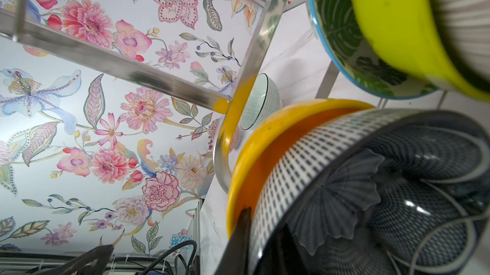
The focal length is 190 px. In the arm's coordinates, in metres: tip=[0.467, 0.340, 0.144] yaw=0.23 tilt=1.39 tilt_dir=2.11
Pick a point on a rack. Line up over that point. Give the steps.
Rack: pixel (56, 47)
Going straight down, the gripper lands at: (257, 218)
Error right in the image ≈ -0.011 m
Error up in the image ≈ 0.065 m
Image right, in the arm's axes = (cos(yaw), sin(yaw)) = (cos(0.23), sin(0.23)) = (0.974, 0.228)
Image up, in the arm's axes = (-sin(yaw), cos(yaw)) = (-0.228, 0.974)
Move = error right · image right + error up · image up = -0.011 · (0.974, 0.228) + 0.065 · (-0.228, 0.974) = (-0.026, 0.061) m
Target = tip + move = (0.467, 0.340) + (-0.026, 0.061) = (0.441, 0.401) m
Distance to move = √((-0.026)² + 0.061²) = 0.066 m
Lined up before moving (within 0.02 m)? 0.066 ≥ 0.02, so no
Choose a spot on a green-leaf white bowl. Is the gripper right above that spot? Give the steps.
Green-leaf white bowl: pixel (387, 83)
Going straight down, the gripper lands at: (257, 218)
Error right in the image ≈ 0.071 m
Error up in the image ≈ 0.053 m
Image right, in the arm's axes = (cos(yaw), sin(yaw)) = (cos(0.23), sin(0.23)) = (0.974, 0.228)
Image up, in the arm's axes = (-sin(yaw), cos(yaw)) = (-0.228, 0.974)
Move = error right · image right + error up · image up = 0.071 · (0.974, 0.228) + 0.053 · (-0.228, 0.974) = (0.057, 0.068) m
Target = tip + move = (0.467, 0.340) + (0.057, 0.068) = (0.524, 0.408) m
Distance to move = √(0.057² + 0.068²) = 0.089 m
Lined up (within 0.02 m)? 0.089 ≥ 0.02, so no
